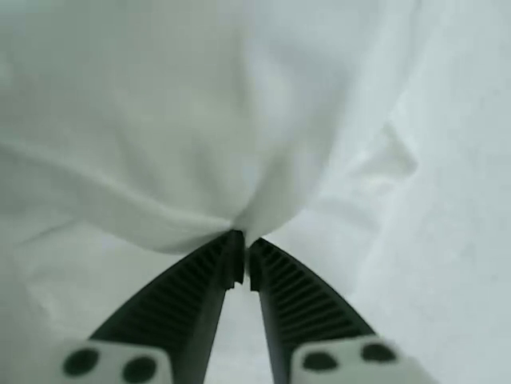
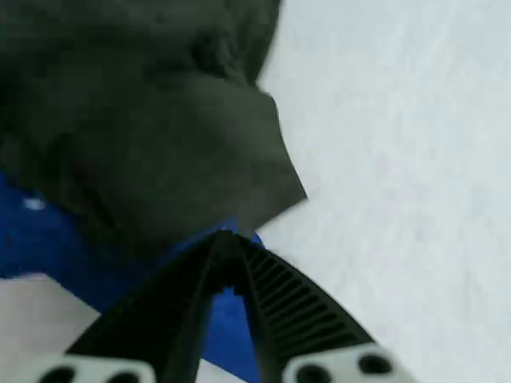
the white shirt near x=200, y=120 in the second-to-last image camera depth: 117 millimetres
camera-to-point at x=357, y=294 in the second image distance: 199 millimetres
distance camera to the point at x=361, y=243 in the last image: 199 millimetres
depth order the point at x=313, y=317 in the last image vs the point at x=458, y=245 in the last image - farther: The point at x=458, y=245 in the last image
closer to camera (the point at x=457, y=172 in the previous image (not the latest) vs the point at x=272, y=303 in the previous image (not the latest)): The point at x=272, y=303 in the previous image (not the latest)
